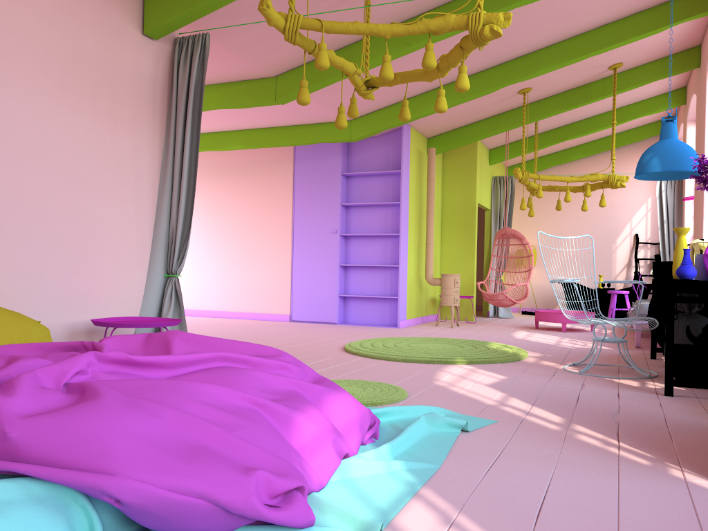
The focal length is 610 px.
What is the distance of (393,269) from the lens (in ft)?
30.7

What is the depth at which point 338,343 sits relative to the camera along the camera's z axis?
22.8 feet

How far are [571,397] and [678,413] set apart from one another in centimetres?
66

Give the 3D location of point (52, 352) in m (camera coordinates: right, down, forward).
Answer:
(-1.34, 0.36, 2.72)

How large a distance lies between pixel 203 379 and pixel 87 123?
108 inches

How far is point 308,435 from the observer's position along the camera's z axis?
2348 millimetres

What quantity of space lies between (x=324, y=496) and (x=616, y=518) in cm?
101

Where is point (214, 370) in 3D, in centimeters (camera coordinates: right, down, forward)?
(-58, 40, 254)

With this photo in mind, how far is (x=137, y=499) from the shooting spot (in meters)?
1.61

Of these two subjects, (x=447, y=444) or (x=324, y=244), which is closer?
(x=447, y=444)

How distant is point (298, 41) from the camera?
4.18m

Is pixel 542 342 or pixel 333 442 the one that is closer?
pixel 333 442

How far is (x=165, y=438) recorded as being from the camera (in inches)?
72.9

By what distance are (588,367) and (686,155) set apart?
191 centimetres

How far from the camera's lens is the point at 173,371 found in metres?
2.52

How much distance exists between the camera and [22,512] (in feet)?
5.08

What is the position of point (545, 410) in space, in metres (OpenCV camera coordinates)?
(1.17, 0.84, 3.74)

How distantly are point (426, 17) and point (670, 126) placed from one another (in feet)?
8.12

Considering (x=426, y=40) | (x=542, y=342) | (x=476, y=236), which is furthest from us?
(x=476, y=236)

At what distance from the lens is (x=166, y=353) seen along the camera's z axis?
2.98 metres

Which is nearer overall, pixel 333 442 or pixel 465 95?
pixel 333 442

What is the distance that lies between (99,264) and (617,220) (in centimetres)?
1127

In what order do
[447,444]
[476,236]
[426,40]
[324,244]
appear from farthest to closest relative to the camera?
[476,236], [324,244], [426,40], [447,444]
